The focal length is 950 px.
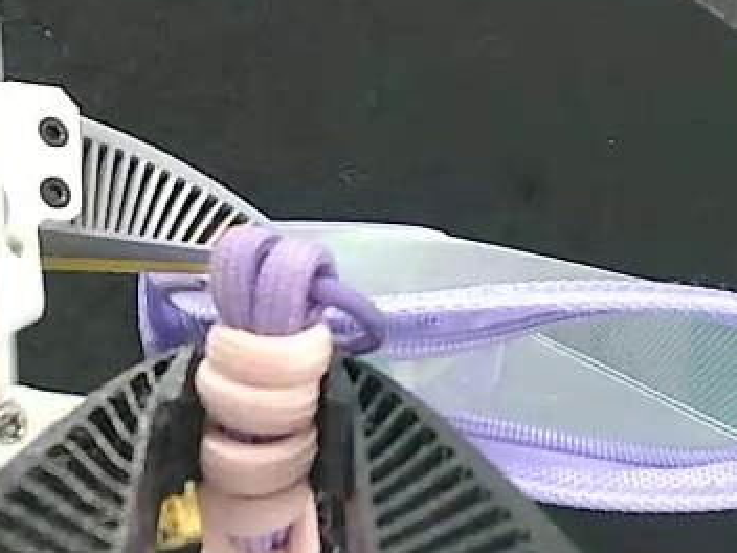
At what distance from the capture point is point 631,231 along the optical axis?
0.397 metres

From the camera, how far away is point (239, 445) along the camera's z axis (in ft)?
0.397

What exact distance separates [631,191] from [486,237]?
71 millimetres

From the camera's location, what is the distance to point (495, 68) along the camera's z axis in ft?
1.351

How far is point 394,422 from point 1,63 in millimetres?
299

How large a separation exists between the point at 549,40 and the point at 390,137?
0.308 feet

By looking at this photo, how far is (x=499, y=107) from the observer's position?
1.328 ft

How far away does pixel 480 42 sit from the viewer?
414 mm

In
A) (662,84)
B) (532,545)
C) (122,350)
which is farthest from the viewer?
(662,84)

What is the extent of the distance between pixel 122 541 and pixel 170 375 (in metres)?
0.028

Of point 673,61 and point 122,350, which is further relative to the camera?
point 673,61

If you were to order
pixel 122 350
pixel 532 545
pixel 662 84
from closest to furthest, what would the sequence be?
pixel 532 545
pixel 122 350
pixel 662 84

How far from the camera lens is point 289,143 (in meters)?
0.375

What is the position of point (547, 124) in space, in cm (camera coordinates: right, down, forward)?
(7.6, -6.5, 40.7)

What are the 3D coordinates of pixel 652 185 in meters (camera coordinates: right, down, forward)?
(0.120, -0.039, 0.409)

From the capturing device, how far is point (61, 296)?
1.074 feet

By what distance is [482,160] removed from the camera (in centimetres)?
39.3

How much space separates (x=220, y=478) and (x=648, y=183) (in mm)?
325

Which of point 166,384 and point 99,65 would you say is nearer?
point 166,384

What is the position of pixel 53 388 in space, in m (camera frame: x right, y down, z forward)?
(-0.105, 0.038, 0.316)

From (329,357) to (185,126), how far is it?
0.261m

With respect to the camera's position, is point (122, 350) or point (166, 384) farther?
point (122, 350)

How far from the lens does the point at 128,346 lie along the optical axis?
328 mm
